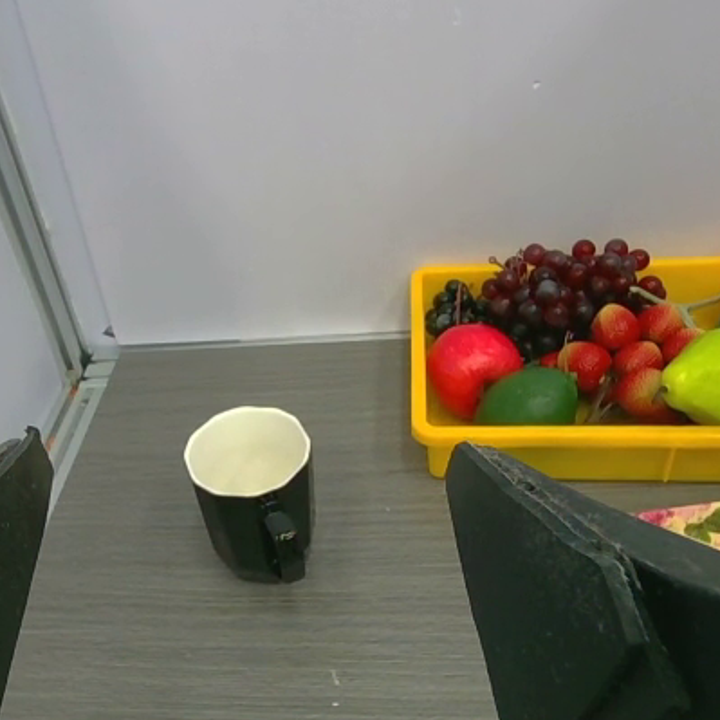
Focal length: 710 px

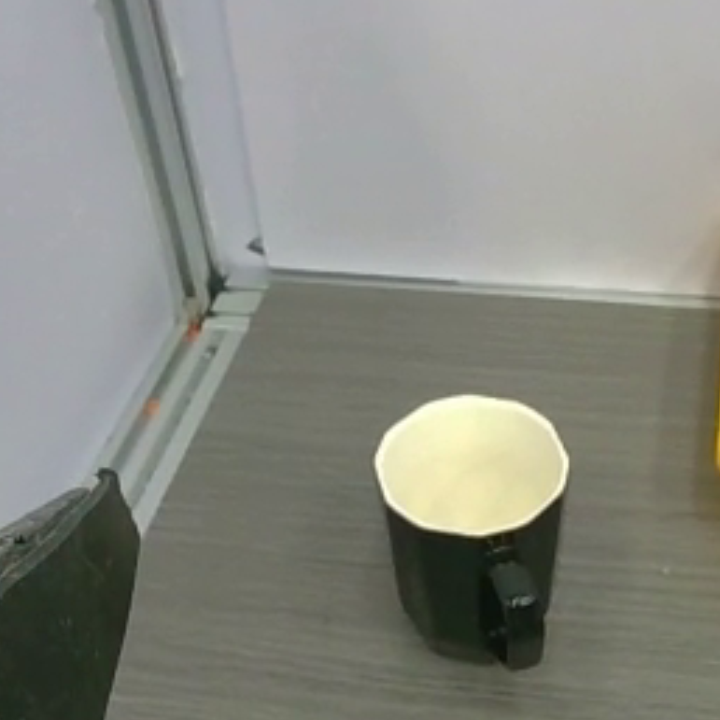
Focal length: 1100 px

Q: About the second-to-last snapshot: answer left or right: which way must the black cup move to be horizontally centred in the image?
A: right
